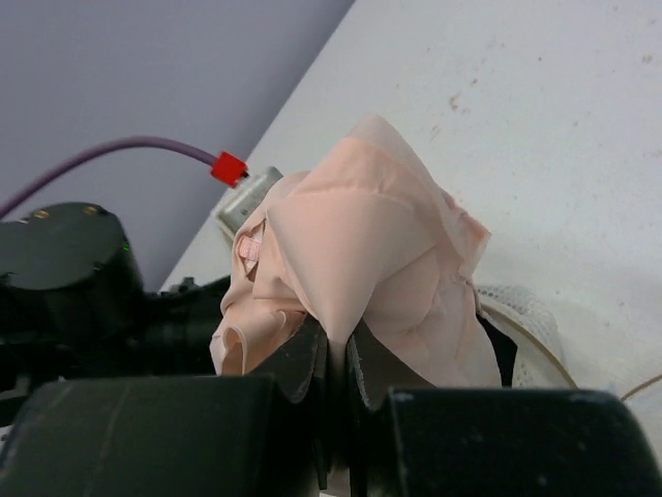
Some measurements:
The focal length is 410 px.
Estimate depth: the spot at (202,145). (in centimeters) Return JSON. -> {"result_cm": 64.2}
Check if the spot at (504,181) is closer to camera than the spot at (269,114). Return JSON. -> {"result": true}
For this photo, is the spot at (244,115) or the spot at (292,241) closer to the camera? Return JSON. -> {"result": "spot at (292,241)"}
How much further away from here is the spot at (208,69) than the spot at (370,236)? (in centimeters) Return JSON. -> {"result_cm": 48.7}
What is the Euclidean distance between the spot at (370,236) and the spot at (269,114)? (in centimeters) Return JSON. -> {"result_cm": 63.9}
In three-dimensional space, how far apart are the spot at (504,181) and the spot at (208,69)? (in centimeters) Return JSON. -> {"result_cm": 46.3}
